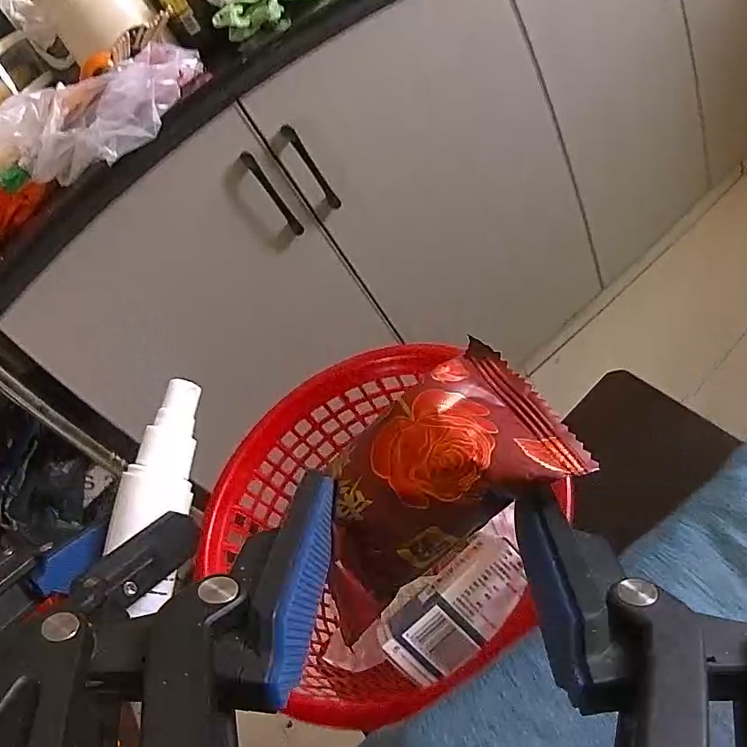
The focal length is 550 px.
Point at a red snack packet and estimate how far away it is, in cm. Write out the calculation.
Location: (472, 427)
Edge pixels: (376, 422), (464, 544)
Size in the image = sqrt((464 - 376)**2 + (544 - 422)**2) = 150 px
Physical size ~ 3.3 cm
Depth = focal length * physical size / size in the image = 550 * 3.3 / 150 = 12.1 cm
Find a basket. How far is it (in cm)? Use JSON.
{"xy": [315, 423], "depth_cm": 33.2}
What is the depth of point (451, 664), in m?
0.213
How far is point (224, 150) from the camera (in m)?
0.551
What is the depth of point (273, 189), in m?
0.593
